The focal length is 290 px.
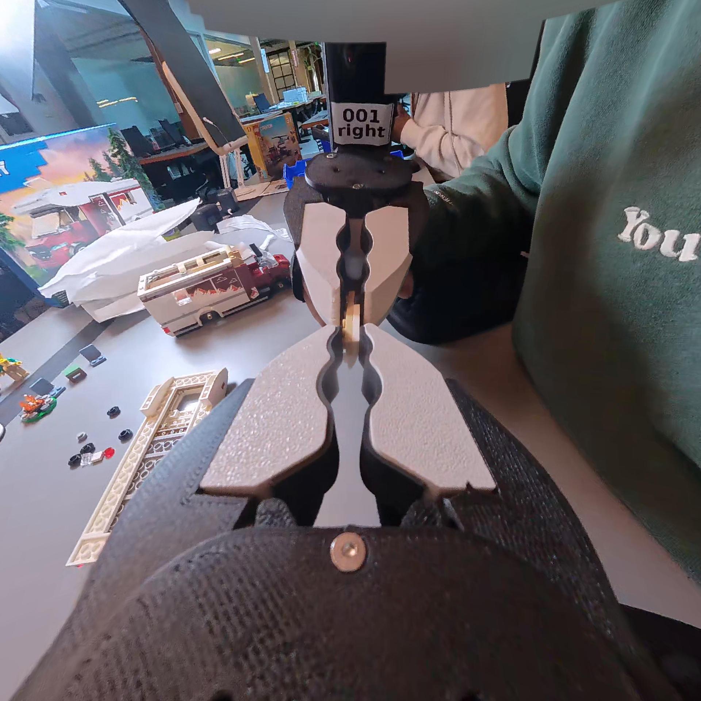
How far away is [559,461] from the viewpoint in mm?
192

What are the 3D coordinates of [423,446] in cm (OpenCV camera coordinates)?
(1.8, 2.4, 7.3)

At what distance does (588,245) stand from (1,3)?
30.96 inches

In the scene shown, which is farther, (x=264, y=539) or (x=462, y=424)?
(x=462, y=424)

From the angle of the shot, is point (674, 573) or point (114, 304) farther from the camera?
point (114, 304)

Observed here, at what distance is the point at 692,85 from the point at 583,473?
0.20m

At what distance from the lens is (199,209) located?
786 millimetres

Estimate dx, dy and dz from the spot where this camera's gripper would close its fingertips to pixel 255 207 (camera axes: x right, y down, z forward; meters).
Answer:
(-0.303, -0.445, 0.791)

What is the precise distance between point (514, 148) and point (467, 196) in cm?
5.9

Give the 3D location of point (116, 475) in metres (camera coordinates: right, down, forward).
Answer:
(-0.181, 0.096, 0.227)

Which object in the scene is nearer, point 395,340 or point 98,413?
point 395,340

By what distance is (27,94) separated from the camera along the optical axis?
49.3 cm

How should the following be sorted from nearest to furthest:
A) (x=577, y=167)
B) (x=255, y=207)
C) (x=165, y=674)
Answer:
(x=165, y=674) < (x=577, y=167) < (x=255, y=207)

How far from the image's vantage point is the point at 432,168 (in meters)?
0.92

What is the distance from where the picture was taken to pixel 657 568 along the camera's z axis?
0.15 m

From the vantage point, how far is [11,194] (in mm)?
448

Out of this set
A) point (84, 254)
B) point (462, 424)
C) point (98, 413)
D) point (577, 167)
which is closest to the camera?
point (462, 424)

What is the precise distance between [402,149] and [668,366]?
980mm

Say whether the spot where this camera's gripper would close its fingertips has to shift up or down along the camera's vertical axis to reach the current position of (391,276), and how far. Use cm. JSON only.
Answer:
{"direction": "up", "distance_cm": 3.0}

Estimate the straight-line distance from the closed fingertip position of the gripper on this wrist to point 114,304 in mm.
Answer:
443

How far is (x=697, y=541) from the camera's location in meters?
0.14

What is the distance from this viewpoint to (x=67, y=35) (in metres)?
4.01

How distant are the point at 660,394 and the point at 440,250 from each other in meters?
0.21

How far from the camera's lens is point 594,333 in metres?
0.17

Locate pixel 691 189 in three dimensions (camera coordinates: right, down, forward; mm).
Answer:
(141, -66, 122)

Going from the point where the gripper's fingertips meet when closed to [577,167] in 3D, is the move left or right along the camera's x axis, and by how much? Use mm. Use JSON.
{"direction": "right", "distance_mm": 137}

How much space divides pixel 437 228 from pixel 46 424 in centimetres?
44.6
